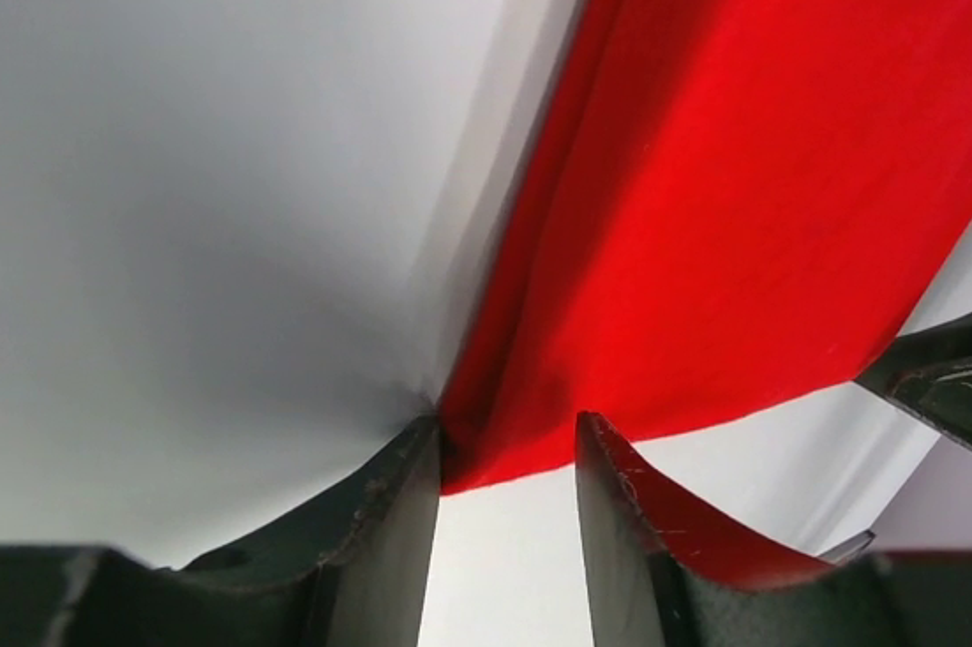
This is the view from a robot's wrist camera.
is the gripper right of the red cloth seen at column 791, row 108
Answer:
no
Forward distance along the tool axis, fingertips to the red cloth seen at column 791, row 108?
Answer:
approximately 2.4 in
